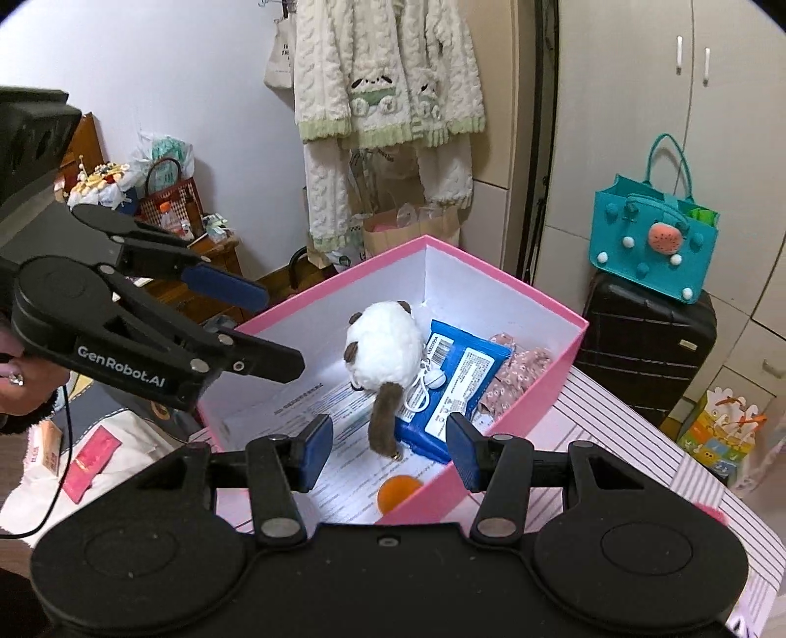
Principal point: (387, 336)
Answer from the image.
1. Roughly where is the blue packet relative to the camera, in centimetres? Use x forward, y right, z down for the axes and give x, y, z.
(34.0, 7.5, 1.9)
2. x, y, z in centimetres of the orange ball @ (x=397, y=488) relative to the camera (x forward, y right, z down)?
(26.6, 0.7, 11.4)
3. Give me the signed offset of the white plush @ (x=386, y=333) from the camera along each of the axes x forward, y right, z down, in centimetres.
(31.5, -0.2, -0.6)
